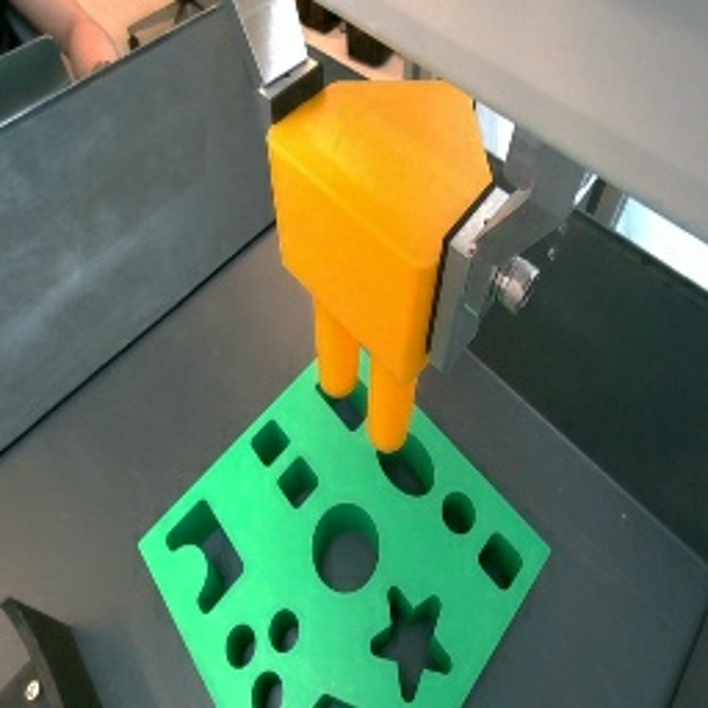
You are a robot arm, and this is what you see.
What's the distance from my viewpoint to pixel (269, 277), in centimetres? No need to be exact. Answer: 54 cm
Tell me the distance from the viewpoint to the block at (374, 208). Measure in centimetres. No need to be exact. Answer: 12 cm
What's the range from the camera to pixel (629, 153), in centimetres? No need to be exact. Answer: 6 cm
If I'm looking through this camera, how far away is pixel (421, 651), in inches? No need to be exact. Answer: 13 in
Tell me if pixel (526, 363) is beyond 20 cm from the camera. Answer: Yep
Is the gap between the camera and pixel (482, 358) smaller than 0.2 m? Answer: Nope
